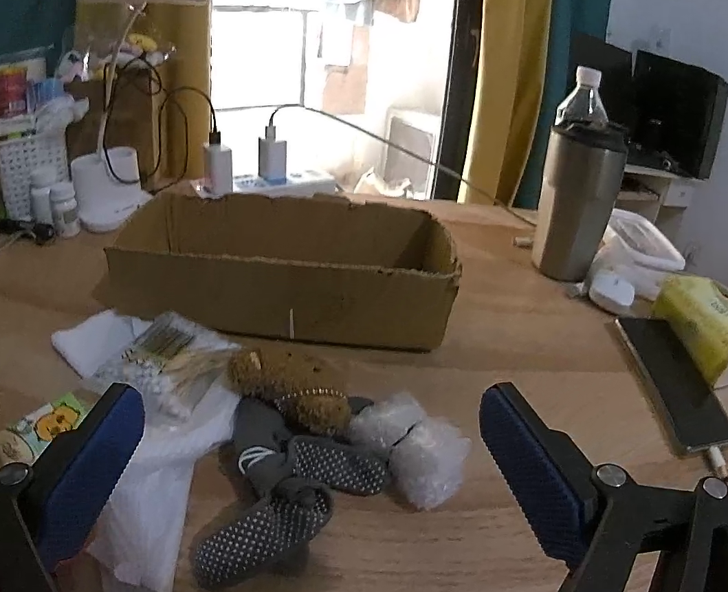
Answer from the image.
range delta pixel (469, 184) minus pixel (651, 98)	-29 cm
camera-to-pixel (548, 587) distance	17 cm
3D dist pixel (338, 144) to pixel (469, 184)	148 cm
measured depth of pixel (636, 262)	41 cm
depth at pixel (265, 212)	38 cm
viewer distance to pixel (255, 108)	208 cm
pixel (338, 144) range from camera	235 cm
